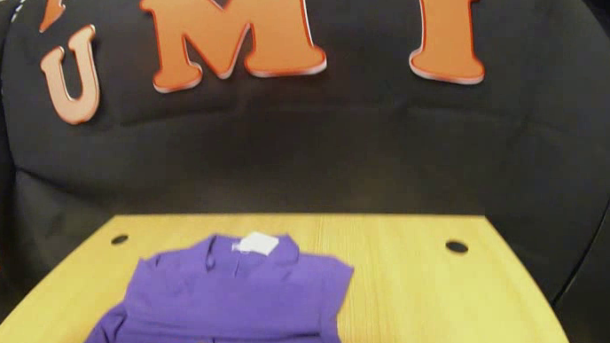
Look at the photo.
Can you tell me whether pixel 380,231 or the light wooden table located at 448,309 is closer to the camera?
Looks like the light wooden table located at 448,309.
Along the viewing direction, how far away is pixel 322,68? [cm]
I'd say 49.8 centimeters.
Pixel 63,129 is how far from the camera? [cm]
I'd say 59.4 centimeters.
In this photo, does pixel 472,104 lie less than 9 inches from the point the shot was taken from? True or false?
false
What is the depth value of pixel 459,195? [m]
Approximately 0.616 meters.
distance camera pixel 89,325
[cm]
31.5 centimeters.
